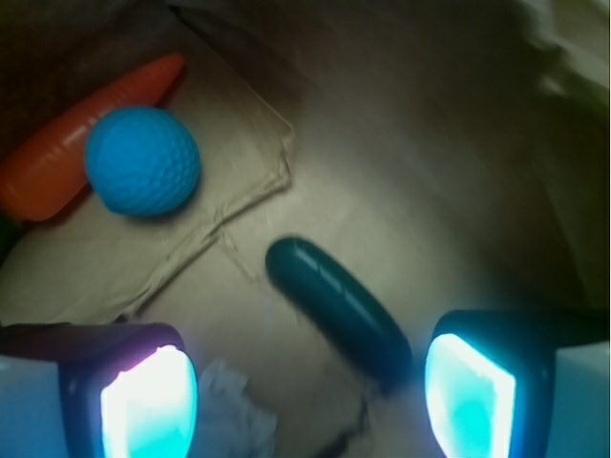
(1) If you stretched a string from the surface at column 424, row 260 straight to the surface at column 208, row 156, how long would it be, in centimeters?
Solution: Estimated: 10.7 cm.
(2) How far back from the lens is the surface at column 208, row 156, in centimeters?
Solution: Somewhere near 14.3 cm.
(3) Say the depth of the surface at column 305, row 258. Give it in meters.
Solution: 0.125 m, roughly.
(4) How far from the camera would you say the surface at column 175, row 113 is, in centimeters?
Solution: The camera is 14.4 cm from the surface at column 175, row 113.
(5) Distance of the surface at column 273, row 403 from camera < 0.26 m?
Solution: Yes.
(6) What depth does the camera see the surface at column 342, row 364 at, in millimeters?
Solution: 134 mm or so.
